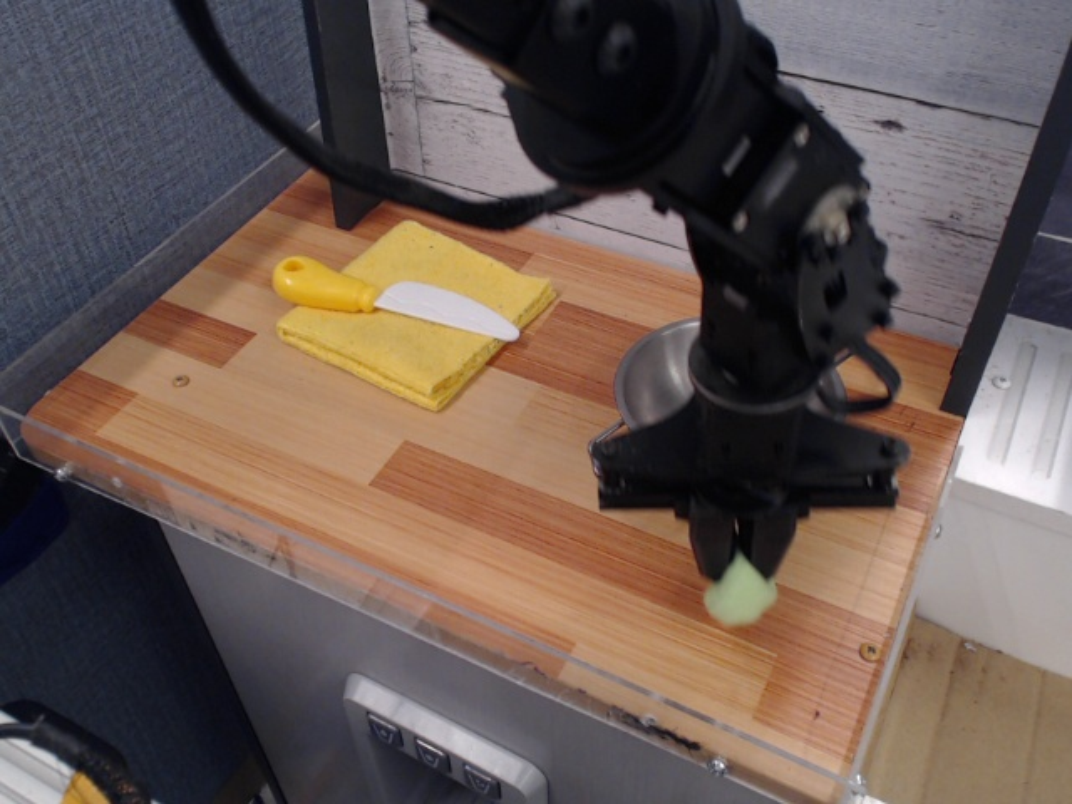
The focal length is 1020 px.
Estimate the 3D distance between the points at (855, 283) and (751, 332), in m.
0.030
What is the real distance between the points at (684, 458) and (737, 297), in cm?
7.9
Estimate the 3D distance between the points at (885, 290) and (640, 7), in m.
0.143
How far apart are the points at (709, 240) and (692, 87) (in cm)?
11.2
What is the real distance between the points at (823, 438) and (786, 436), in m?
0.030
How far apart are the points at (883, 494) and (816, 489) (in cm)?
2.2
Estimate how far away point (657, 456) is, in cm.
34.2
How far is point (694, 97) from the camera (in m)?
0.182
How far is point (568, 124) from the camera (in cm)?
19.0
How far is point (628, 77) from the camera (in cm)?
17.8
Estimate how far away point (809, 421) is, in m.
0.346
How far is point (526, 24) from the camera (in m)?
0.160
